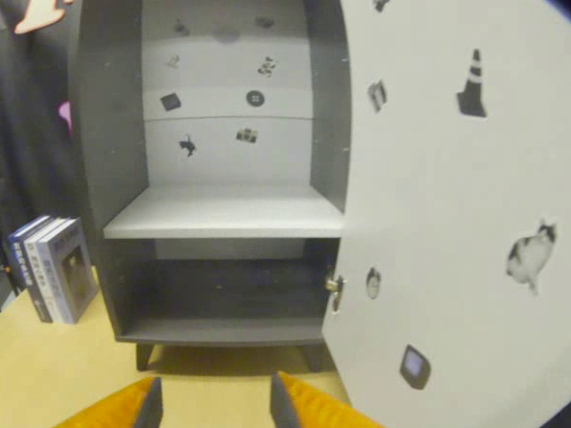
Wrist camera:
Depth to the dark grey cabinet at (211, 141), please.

~61.7 cm

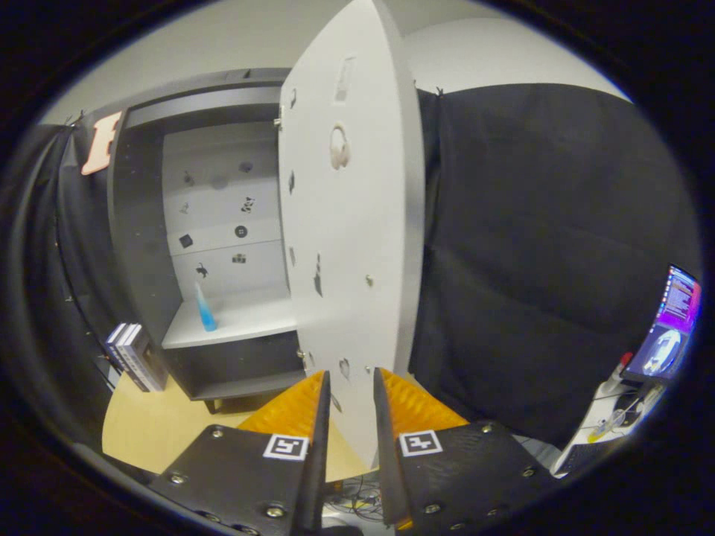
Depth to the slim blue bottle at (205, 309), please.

~46.6 cm

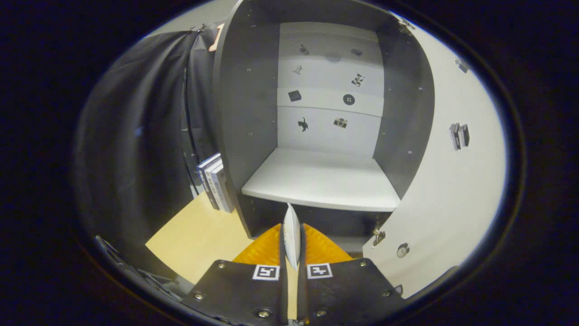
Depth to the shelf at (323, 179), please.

~31.0 cm

